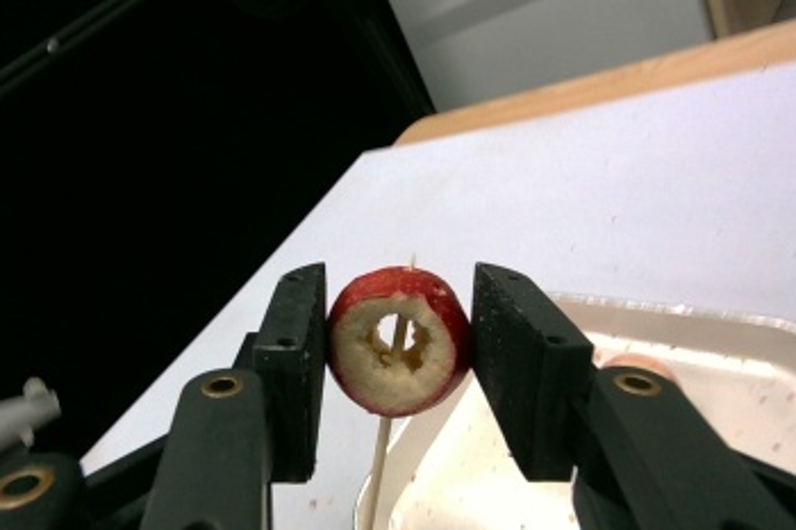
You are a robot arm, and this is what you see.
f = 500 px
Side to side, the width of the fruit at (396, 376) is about 2.5 cm.
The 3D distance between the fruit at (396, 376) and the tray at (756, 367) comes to 17.3 cm.
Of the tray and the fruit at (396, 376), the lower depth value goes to the fruit.
